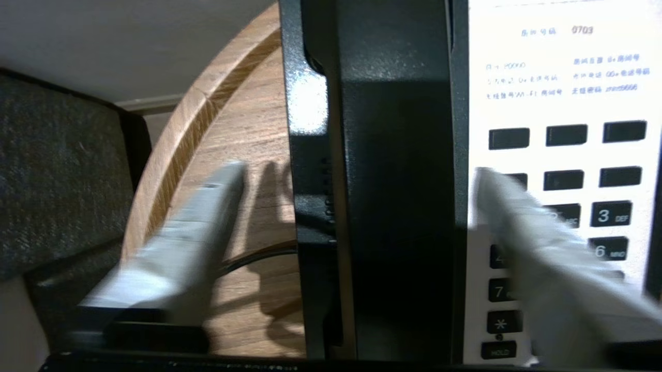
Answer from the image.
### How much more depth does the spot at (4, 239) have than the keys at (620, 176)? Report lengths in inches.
About 10.1 inches further away.

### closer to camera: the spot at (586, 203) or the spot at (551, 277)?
The spot at (551, 277) is nearer.

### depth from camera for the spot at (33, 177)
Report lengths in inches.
17.0 inches, roughly.

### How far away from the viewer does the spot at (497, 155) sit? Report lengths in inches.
5.1 inches from the camera.

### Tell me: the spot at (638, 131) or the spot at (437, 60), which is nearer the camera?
The spot at (437, 60) is nearer the lens.

